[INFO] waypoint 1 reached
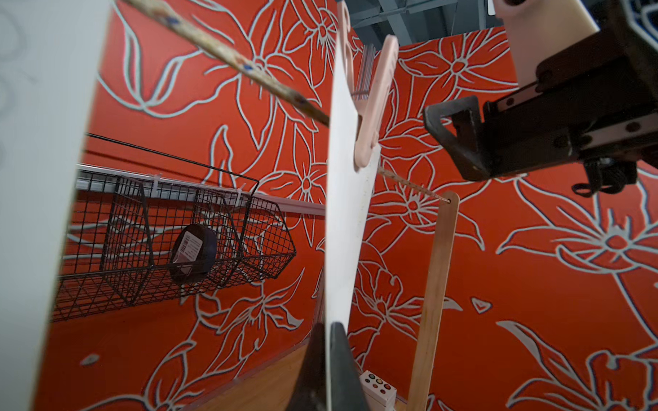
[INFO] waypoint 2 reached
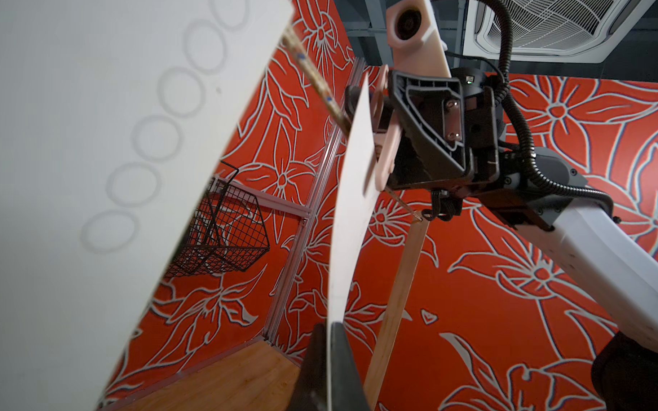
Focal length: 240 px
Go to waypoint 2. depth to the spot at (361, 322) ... 73.3 centimetres
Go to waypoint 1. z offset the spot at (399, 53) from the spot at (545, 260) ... 23.4 centimetres
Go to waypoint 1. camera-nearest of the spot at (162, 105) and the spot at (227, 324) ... the spot at (162, 105)
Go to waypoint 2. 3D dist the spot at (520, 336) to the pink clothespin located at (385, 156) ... 68.0 centimetres
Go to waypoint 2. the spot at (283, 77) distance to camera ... 57.6 centimetres
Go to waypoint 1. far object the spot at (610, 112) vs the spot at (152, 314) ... the spot at (152, 314)
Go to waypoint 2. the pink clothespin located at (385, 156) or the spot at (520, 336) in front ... the pink clothespin located at (385, 156)
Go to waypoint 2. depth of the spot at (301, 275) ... 83.5 centimetres
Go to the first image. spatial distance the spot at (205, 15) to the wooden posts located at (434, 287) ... 56.3 centimetres
